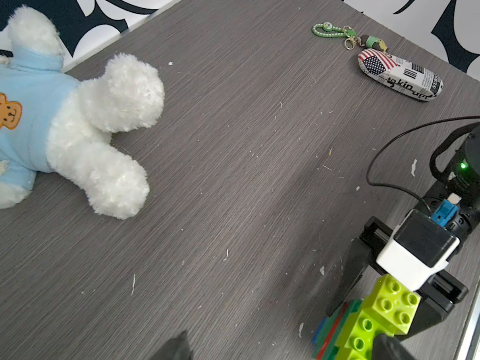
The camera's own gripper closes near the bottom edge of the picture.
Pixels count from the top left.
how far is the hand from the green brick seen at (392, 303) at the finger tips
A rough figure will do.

15 centimeters

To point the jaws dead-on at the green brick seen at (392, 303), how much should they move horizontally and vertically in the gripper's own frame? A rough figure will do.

9 centimeters right, then 8 centimeters down

